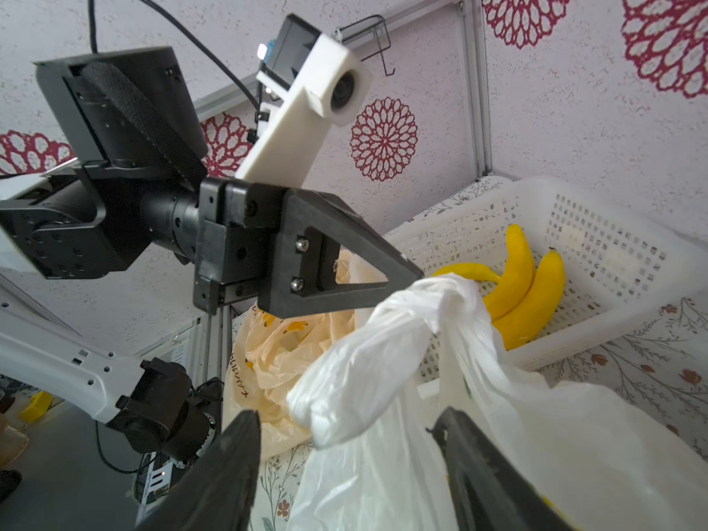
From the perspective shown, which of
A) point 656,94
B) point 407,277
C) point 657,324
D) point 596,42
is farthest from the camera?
point 596,42

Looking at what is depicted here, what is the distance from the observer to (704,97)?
0.371 metres

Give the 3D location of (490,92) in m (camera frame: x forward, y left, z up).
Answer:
(0.670, -0.310, 0.368)

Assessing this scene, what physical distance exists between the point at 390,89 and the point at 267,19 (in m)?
0.265

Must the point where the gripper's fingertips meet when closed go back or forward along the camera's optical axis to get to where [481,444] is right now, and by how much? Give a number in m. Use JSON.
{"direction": "back", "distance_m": 0.018}

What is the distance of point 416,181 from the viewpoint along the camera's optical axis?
0.761 metres

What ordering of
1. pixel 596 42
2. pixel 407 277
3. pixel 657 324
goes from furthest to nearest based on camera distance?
1. pixel 596 42
2. pixel 657 324
3. pixel 407 277

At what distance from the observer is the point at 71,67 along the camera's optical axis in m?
0.143

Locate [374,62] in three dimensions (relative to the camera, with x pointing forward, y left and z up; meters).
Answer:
(0.595, -0.042, 0.385)

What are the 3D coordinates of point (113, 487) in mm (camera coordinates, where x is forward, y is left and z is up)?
(462, 373, -320)

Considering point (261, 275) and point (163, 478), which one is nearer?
point (261, 275)

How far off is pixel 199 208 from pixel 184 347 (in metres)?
0.640

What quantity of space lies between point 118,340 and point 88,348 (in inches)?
16.16

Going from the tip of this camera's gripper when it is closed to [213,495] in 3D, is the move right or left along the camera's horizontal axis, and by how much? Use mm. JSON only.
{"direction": "left", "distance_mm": 32}

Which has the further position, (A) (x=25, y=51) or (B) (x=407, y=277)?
(A) (x=25, y=51)

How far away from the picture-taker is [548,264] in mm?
404

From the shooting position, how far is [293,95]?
0.148 m

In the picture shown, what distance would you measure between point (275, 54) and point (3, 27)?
563mm

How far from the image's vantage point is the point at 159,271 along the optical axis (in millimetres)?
640

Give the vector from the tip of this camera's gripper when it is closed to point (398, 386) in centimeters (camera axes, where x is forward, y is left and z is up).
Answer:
(0.7, -1.5, 1.0)

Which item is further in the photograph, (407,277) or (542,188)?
(542,188)

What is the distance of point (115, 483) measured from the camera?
0.466 meters

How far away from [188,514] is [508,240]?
0.488 meters

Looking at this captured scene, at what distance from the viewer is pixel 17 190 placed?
0.660ft

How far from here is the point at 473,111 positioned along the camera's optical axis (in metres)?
0.708

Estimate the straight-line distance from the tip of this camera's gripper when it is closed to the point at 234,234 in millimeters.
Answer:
93

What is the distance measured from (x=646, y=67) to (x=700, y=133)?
10.8cm
